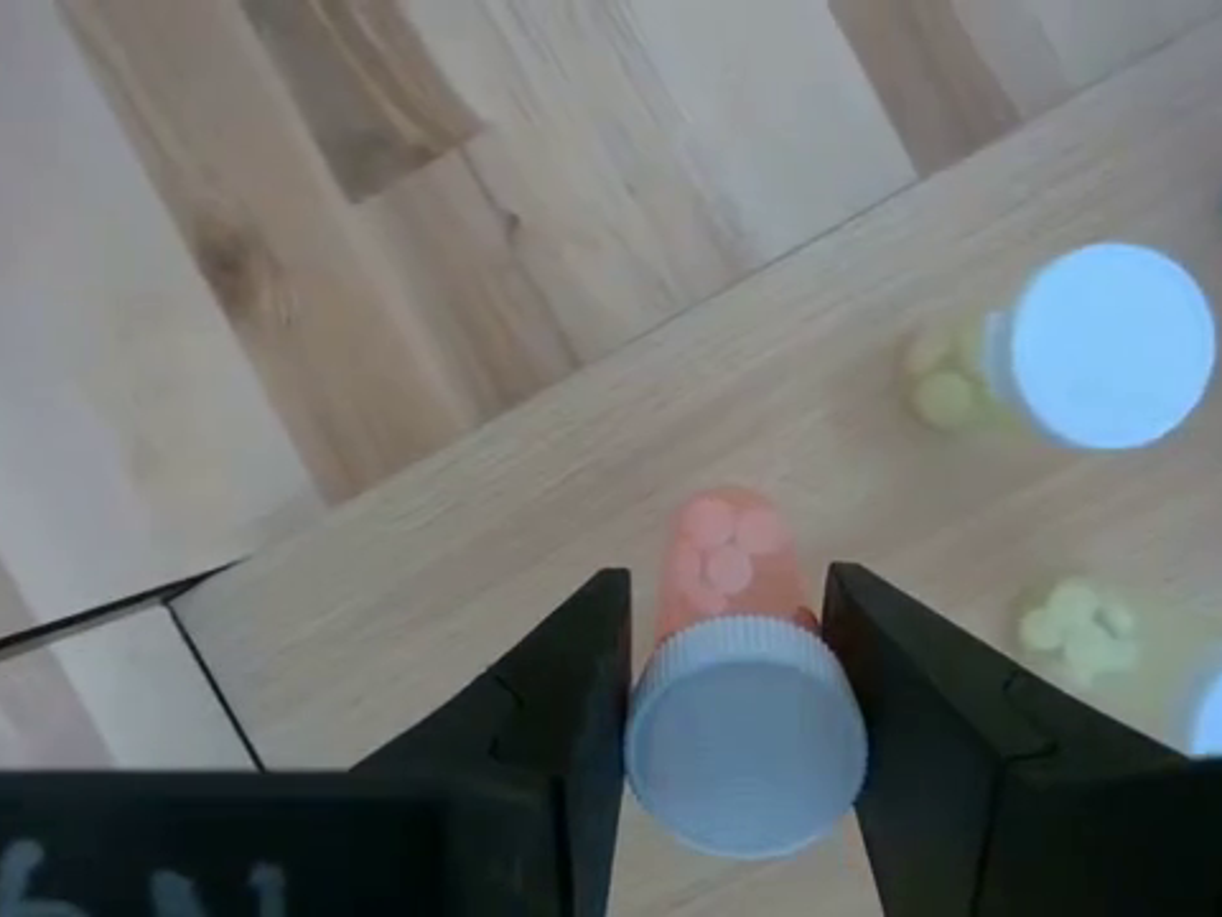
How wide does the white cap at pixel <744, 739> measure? approximately 2.5cm
